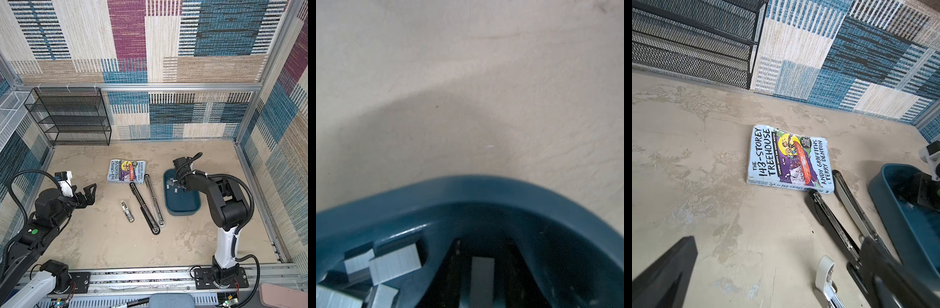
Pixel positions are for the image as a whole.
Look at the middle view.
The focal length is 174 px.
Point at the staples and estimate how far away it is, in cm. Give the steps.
Position in the image: (394, 264)
Edge pixels: (370, 273), (418, 255)
Size in the image = √((418 - 370)² + (273 - 255)²) = 51 px
Physical size ≈ 2.7 cm
Distance from the camera = focal length · physical size / size in the image = 174 · 2.7 / 51 = 9.2 cm
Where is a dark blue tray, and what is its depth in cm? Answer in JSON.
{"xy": [480, 187], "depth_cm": 4.1}
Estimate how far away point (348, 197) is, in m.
0.11
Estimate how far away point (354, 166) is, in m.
0.11
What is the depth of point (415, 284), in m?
0.10
